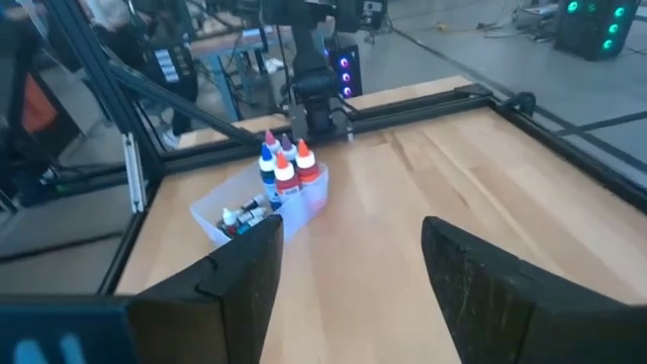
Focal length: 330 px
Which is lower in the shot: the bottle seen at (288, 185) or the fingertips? In the shot, the fingertips appear lower than the bottle seen at (288, 185).
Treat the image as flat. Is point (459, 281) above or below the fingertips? In the image, point (459, 281) is below the fingertips.
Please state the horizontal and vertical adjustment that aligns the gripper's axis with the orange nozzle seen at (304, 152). The alignment correction needed for the orange nozzle seen at (304, 152) in the tool frame is 0.037 m left and 0.072 m down.
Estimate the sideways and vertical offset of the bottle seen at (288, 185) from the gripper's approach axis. The sideways and vertical offset from the gripper's axis to the bottle seen at (288, 185) is 0.060 m left and 0.114 m down.
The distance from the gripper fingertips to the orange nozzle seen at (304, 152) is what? The separation between the fingertips and the orange nozzle seen at (304, 152) measures 0.375 m.
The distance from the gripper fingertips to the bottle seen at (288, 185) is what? The separation between the fingertips and the bottle seen at (288, 185) measures 0.366 m.
